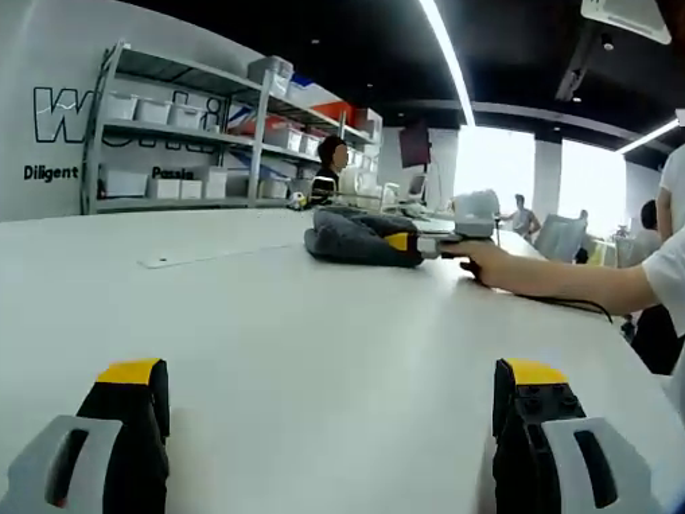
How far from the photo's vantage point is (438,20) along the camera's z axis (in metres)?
1.878

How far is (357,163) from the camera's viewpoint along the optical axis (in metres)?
4.673

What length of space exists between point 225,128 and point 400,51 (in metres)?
2.655

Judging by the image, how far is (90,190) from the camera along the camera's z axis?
1.267 metres

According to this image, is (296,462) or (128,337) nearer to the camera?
(296,462)

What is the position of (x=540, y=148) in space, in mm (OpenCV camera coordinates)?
(4342, -2242, 4727)

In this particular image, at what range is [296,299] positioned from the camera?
0.963 feet

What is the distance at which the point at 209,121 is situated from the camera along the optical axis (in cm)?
259.8

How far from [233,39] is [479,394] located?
385.5 centimetres

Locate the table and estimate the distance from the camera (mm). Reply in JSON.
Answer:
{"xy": [298, 347], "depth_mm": 200}

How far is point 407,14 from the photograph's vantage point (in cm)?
224.3

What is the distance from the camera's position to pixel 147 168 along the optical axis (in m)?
2.118

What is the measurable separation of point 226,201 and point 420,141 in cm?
181.8

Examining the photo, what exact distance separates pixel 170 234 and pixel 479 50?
427.6 cm

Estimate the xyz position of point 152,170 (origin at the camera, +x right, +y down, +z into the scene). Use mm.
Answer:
(-1801, -804, 2171)

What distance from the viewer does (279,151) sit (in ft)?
9.498

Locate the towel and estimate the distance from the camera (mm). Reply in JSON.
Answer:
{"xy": [358, 237], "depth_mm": 454}

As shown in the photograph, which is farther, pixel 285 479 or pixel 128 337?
pixel 128 337

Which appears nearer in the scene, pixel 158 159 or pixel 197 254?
pixel 197 254
